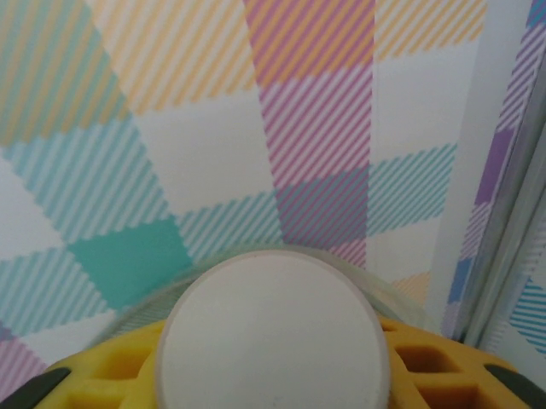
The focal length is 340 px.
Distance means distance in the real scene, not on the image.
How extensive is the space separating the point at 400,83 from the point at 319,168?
0.091m

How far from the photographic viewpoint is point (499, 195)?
14.11 inches

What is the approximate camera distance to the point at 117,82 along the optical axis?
21.2 cm

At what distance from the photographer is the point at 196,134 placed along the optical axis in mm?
244

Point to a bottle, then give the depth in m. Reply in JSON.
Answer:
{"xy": [271, 336], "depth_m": 0.061}

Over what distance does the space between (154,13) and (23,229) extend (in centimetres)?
18.5

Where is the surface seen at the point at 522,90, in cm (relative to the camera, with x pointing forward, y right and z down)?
(29.6, 22.6, -10.3)

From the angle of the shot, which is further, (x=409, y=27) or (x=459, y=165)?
(x=459, y=165)

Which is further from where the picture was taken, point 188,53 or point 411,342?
point 188,53

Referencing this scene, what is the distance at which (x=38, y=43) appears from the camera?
19.1 centimetres

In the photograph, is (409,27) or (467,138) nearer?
(409,27)

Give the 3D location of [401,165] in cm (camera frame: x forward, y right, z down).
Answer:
(30.8, 12.2, -3.7)

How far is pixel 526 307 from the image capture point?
1.330 ft

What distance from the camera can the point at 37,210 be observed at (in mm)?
245

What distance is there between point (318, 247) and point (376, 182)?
0.281 ft

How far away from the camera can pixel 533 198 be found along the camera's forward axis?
33.4 cm

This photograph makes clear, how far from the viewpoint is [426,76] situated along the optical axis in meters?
0.264

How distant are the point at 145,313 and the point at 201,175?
127 millimetres
